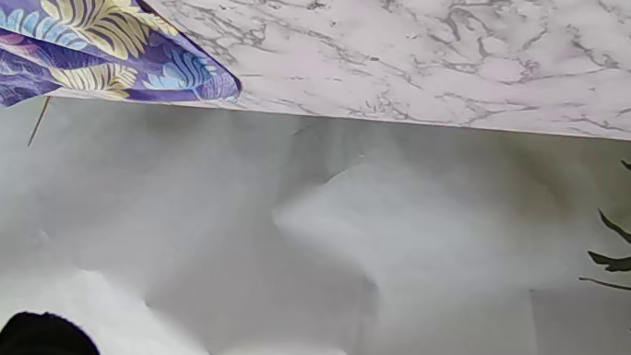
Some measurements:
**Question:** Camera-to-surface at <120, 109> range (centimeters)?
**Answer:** Around 76.3 cm.

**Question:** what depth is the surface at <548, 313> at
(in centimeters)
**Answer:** Around 69.8 cm.

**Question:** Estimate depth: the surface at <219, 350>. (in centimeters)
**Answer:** Around 72.8 cm.

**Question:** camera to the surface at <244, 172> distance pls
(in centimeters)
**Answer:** Around 77.1 cm.

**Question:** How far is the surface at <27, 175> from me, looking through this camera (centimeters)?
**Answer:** Around 76.3 cm.

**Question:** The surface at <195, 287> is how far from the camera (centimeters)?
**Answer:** Around 73.5 cm.

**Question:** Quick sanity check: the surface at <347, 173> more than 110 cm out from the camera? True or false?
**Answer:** False.

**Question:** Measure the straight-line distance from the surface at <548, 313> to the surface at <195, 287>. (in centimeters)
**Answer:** Around 50.9 cm.

